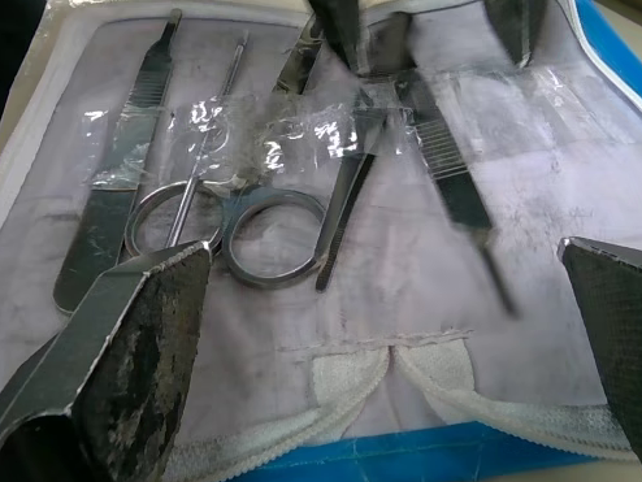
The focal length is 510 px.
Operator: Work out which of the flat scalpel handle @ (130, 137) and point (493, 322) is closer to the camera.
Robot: point (493, 322)
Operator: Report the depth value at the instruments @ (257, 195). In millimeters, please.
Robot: 119 millimeters
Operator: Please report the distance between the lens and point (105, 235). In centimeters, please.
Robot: 11.2 centimeters
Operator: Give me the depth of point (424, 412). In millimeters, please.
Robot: 87 millimeters
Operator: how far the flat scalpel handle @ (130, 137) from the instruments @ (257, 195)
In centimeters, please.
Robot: 4.2 centimeters
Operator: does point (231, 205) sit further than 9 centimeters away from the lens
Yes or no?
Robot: yes
